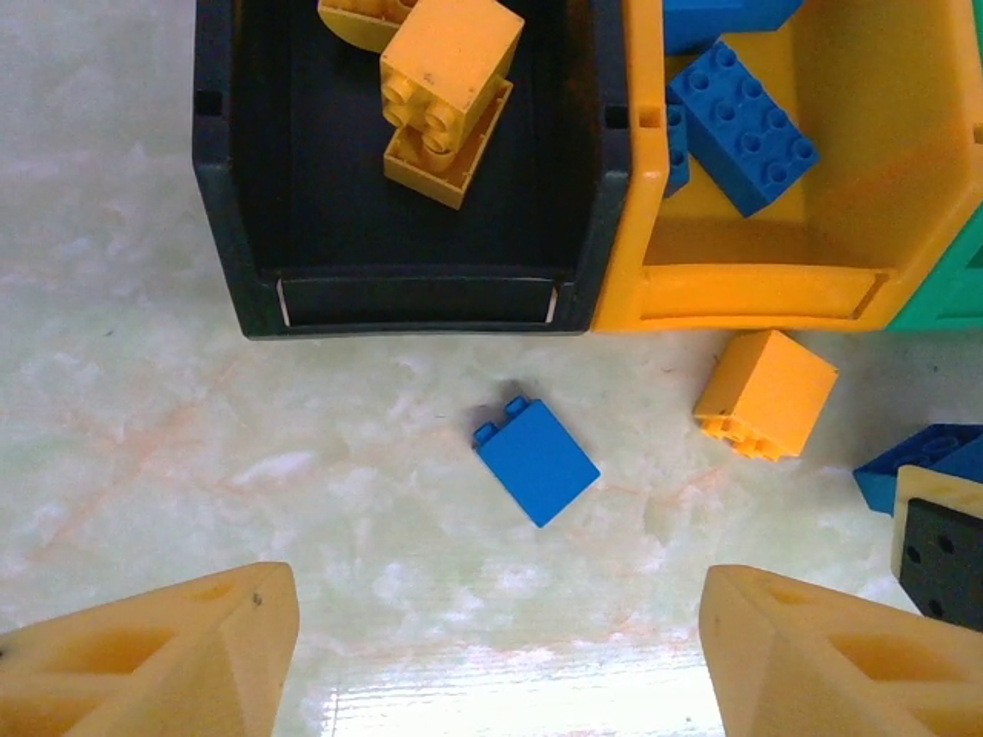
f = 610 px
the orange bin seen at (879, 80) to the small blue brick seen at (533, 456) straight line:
7.5 inches
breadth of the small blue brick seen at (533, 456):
1.5 inches
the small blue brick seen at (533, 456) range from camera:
9.0 inches
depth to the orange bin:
8.8 inches
